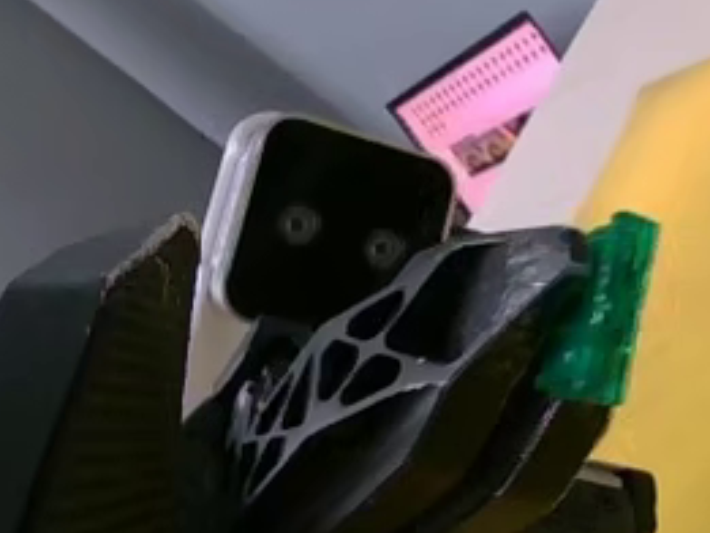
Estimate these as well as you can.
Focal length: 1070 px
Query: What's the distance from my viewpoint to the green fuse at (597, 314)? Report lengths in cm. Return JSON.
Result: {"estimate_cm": 10.5}
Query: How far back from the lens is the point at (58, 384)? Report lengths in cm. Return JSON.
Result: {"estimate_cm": 6.9}
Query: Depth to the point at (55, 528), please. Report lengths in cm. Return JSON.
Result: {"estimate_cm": 6.7}
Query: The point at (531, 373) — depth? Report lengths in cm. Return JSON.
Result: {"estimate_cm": 11.3}
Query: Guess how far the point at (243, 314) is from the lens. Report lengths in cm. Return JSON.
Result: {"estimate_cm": 20.5}
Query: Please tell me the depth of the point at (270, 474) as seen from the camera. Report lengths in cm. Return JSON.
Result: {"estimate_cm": 15.5}
